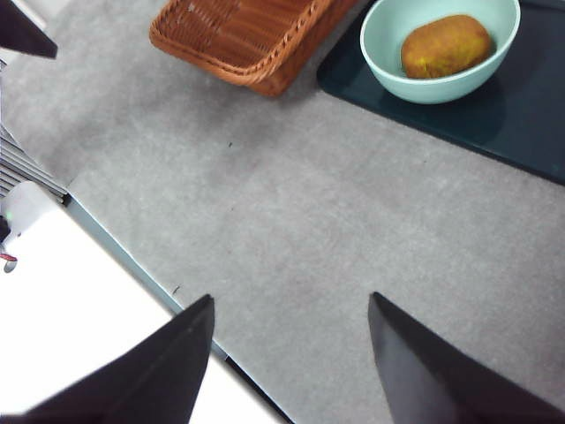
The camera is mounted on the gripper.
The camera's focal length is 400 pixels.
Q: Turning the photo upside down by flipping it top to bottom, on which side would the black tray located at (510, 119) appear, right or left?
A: Right.
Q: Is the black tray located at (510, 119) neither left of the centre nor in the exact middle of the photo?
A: Yes.
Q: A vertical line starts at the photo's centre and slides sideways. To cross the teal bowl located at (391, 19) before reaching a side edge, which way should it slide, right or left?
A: Right.
